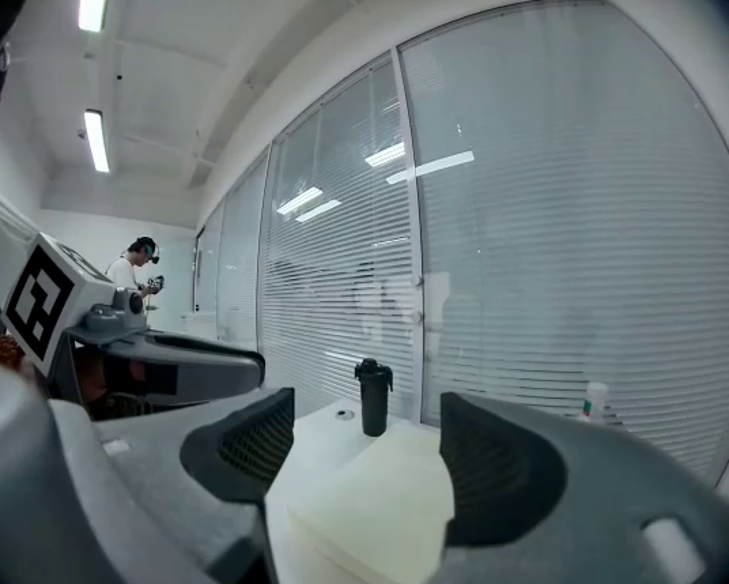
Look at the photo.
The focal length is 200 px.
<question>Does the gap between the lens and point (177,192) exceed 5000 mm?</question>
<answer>no</answer>
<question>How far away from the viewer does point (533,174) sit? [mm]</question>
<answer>409 mm</answer>
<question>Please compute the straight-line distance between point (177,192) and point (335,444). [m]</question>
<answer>4.533 m</answer>
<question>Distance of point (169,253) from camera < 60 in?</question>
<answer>no</answer>
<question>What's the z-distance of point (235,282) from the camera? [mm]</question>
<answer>1505 mm</answer>
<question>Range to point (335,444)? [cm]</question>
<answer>46.4 cm</answer>
